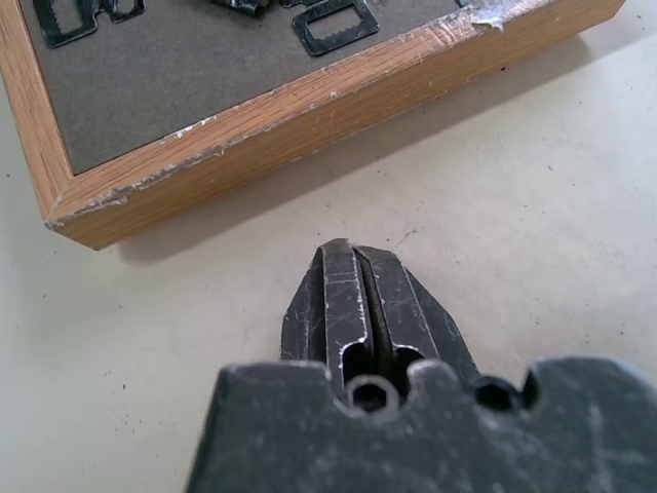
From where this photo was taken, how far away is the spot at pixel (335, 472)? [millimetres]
43 millimetres
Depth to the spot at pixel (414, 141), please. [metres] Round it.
0.13 metres
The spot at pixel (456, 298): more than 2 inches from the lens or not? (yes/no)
yes
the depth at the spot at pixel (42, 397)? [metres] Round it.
0.11 metres
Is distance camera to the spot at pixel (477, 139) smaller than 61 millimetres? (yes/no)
no
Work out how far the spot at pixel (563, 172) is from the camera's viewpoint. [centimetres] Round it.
12 centimetres
